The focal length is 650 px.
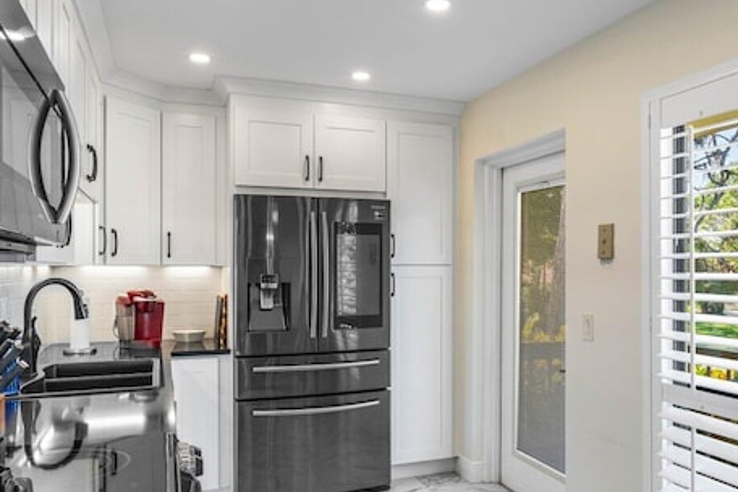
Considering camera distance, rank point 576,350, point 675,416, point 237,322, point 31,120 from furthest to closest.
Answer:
point 237,322, point 576,350, point 675,416, point 31,120

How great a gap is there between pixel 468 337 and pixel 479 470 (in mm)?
842

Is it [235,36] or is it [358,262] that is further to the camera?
[358,262]

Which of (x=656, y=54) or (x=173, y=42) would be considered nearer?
(x=656, y=54)

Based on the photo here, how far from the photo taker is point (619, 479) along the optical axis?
2.64 m

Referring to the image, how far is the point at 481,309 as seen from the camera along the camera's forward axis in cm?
403

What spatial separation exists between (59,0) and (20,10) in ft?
4.31

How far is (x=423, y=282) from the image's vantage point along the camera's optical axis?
410cm

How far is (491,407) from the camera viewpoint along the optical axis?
4.02 meters

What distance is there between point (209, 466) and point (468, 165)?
2.35 meters

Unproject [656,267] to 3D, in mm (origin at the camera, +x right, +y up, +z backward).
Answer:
(1111, -83, -2441)

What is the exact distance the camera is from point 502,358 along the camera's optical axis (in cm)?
401

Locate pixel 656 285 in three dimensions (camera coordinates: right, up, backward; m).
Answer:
(1.11, -0.15, -2.44)

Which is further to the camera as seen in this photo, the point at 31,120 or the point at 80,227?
the point at 80,227

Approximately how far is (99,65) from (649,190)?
2706 millimetres

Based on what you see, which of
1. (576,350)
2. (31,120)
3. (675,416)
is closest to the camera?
(31,120)

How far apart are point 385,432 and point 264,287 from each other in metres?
1.14

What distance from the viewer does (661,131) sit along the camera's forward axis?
2442mm

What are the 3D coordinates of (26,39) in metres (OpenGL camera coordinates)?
(-0.54, 0.32, -1.10)

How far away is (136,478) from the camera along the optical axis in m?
1.30

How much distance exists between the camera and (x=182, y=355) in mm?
3641

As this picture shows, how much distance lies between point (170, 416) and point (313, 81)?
7.68 feet

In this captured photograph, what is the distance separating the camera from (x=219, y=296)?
13.4 feet
